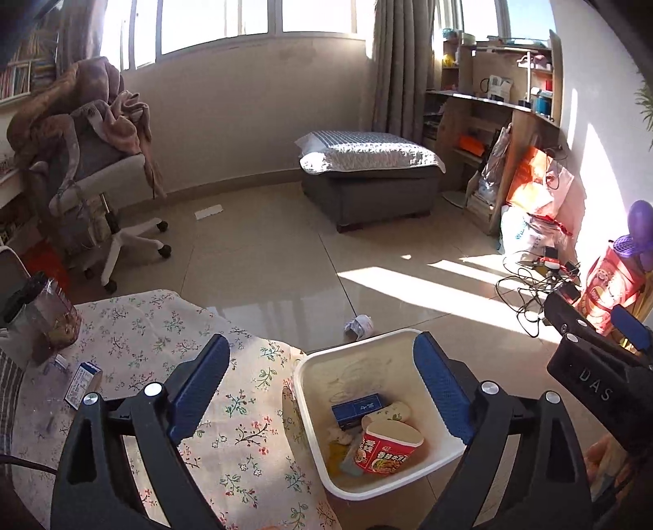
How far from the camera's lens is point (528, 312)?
695mm

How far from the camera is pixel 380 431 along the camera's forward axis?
351mm

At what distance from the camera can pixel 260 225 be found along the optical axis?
3.956 feet

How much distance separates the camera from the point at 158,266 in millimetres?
976

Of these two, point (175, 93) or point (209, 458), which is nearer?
point (209, 458)

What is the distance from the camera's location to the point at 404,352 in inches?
15.74

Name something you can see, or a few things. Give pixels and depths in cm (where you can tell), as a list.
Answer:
- blue box (357, 410): 46.3 cm
- red noodle cup (388, 447): 32.5 cm
- crumpled wad (359, 326): 63.9 cm
- white bin (310, 408)
- paper cup (386, 412): 42.0 cm
- small carton (82, 383)

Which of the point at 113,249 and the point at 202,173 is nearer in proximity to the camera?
the point at 113,249

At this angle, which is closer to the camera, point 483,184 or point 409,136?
point 483,184

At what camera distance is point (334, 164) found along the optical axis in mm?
936

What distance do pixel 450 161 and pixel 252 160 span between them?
1.36 m

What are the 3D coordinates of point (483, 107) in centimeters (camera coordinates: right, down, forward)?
(105.1, -106.3, 112.9)

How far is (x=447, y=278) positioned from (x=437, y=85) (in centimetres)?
158.6

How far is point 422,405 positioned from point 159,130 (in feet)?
6.35

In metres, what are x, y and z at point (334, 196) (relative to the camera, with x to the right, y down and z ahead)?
(0.052, -0.321, 1.060)

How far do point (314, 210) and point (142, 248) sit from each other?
0.95 metres

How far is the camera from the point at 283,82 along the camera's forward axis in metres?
1.26

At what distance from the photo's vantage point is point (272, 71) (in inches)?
47.34
